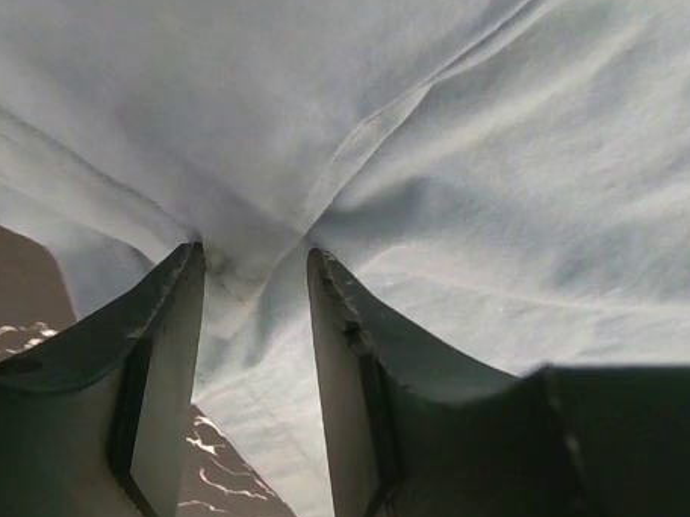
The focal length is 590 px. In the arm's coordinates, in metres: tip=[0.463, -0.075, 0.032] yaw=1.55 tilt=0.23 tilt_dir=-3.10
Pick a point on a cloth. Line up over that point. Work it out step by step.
Cloth: at (430, 46)
Where the gripper would land: (256, 215)
Gap right in the picture: about 0.038 m
Gap up in the picture: about 0.051 m
Picture right, in the arm's axes = (cos(yaw), sin(yaw)) = (cos(1.55), sin(1.55)) = (0.021, 1.000)
Picture up, in the arm's axes = (-sin(yaw), cos(yaw)) = (-1.000, 0.021)
Move = gap right * picture right + gap up * picture up = 0.038 * (0.021, 1.000) + 0.051 * (-1.000, 0.021) = (-0.050, 0.039) m
Goal = tip + move = (0.463, -0.075) + (-0.050, 0.039) = (0.413, -0.036) m
Length of the move = sqrt((-0.050)^2 + 0.039^2) = 0.063 m
Lined up before moving (within 0.02 m)? 0.063 >= 0.02, so no
